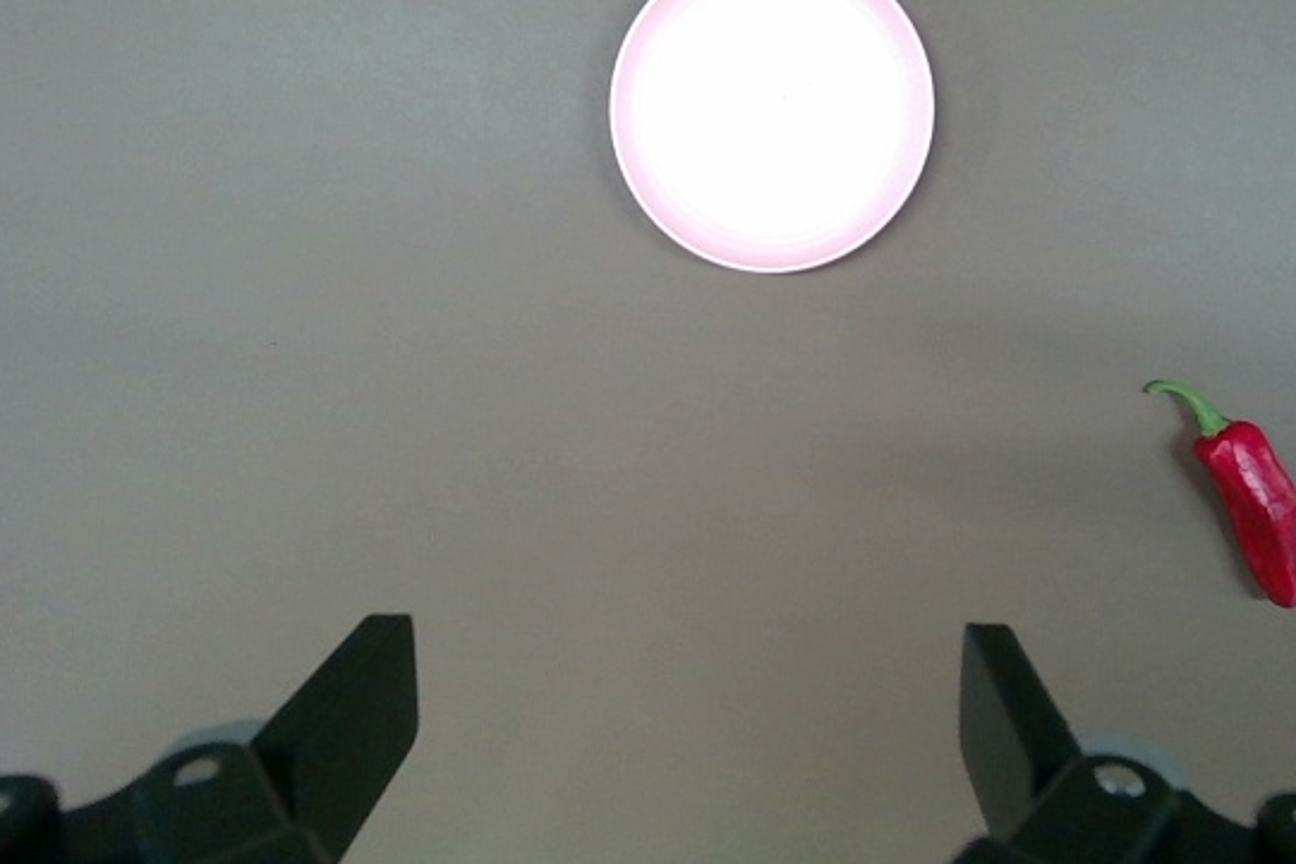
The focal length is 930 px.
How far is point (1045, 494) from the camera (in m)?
0.625
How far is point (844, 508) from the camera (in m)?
0.630
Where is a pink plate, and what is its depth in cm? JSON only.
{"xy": [774, 75], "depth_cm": 58.0}
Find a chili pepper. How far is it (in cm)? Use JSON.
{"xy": [1258, 494], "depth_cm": 58.5}
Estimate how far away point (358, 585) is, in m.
0.652
